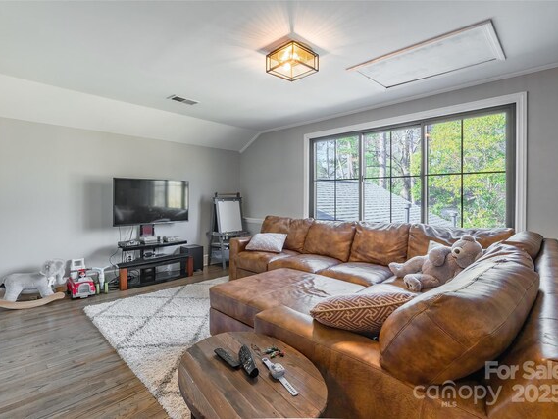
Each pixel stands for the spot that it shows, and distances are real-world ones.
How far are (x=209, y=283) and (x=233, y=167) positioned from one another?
2.54m

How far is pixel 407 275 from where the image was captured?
253 centimetres

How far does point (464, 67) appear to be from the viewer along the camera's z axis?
2.76m

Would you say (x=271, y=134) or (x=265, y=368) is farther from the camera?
(x=271, y=134)

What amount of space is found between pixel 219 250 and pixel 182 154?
1.85 m

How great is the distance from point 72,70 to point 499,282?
3598 mm

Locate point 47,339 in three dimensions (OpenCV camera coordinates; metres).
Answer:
(-2.02, 1.13, 2.54)

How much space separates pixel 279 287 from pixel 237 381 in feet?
4.57

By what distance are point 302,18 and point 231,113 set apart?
2439mm

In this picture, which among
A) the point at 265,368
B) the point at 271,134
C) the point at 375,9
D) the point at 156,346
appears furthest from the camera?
the point at 271,134

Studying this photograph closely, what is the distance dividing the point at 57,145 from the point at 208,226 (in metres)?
2.59

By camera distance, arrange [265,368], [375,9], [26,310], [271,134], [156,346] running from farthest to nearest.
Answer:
[271,134]
[26,310]
[156,346]
[375,9]
[265,368]

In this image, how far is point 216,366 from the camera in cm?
119

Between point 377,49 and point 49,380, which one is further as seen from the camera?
point 377,49

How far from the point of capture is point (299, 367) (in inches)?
46.2

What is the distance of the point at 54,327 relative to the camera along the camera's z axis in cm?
277

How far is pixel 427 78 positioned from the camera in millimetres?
3048

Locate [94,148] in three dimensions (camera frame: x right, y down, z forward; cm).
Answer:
(-264, -87, 417)

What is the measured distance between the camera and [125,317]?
2.98 m

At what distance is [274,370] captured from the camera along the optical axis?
3.67ft

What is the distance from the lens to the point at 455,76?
9.83ft

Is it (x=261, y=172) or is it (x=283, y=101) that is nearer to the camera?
(x=283, y=101)

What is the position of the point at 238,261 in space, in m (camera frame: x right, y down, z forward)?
(-0.53, 0.68, 3.88)
